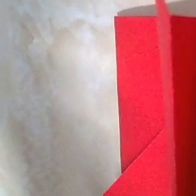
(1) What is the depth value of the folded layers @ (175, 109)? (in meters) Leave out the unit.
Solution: 0.094
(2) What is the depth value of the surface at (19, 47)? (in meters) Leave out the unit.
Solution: 0.187
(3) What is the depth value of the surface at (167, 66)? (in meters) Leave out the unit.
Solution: 0.096
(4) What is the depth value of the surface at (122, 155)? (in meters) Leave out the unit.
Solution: 0.128
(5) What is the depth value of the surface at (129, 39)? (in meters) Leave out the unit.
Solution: 0.115
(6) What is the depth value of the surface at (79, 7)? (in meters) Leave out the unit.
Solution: 0.138
